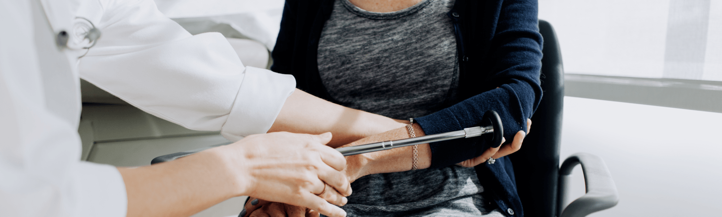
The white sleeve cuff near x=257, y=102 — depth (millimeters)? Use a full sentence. The white sleeve cuff near x=257, y=102 lies at roughly 480 mm from the camera.
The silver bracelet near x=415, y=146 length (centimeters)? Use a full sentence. The longest side of the silver bracelet near x=415, y=146 is approximately 6.5 cm.
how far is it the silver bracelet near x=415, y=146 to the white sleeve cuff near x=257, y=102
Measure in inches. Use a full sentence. The distance of the silver bracelet near x=415, y=146 from the white sleeve cuff near x=257, y=102 is about 7.8 in.
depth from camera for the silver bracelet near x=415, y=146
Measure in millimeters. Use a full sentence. The distance from the camera to the silver bracelet near x=415, y=146 is 529 mm.
